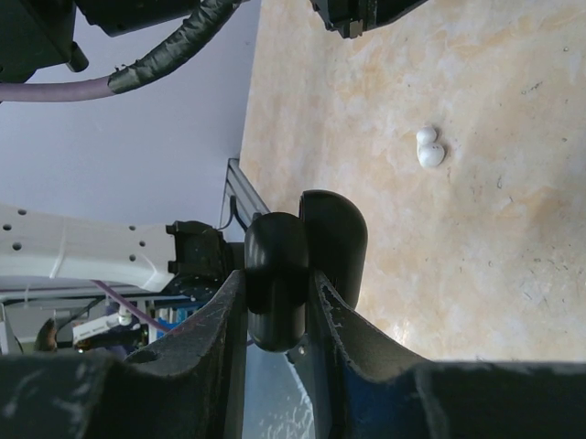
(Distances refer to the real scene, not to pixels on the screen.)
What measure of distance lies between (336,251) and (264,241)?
0.087 ft

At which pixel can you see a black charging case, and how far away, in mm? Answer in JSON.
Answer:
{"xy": [334, 237], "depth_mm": 139}

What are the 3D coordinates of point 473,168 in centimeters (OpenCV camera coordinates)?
(11.0, -3.1, 24.1)

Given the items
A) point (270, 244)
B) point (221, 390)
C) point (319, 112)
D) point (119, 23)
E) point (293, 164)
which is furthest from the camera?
point (293, 164)

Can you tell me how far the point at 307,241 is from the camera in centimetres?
13.6

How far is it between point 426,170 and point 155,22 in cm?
19.3

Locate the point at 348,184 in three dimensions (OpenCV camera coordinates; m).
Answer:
(0.052, -0.033, 0.375)

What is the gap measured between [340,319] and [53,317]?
85.2cm

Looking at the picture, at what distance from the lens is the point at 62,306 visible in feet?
2.54

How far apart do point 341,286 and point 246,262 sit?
36mm

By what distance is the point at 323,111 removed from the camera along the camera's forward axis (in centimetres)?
42.3

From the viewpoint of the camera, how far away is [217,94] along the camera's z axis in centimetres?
70.9

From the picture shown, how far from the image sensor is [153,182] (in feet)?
2.44

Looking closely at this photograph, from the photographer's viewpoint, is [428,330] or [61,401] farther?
[428,330]

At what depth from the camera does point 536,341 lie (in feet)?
0.67

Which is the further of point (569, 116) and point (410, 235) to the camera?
point (410, 235)

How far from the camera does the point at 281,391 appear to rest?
506 mm

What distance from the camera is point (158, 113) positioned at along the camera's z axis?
0.69 metres
